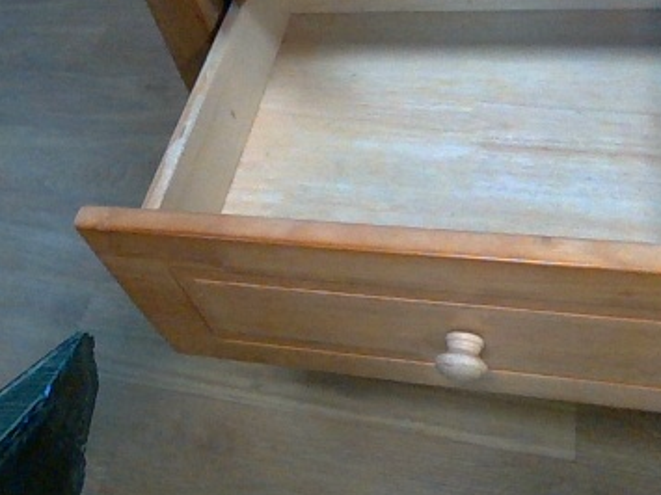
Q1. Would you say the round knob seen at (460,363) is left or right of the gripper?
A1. Should be right.

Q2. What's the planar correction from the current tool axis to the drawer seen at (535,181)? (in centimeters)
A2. The sideways and vertical offset from the gripper's axis to the drawer seen at (535,181) is 11.8 cm to the right and 15.3 cm down.

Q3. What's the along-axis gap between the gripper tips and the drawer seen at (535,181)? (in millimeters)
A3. 316 mm more.

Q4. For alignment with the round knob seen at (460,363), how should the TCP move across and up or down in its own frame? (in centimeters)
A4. It's 5.4 cm to the right and 17.5 cm down.

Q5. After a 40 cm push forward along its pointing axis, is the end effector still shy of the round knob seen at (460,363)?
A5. No

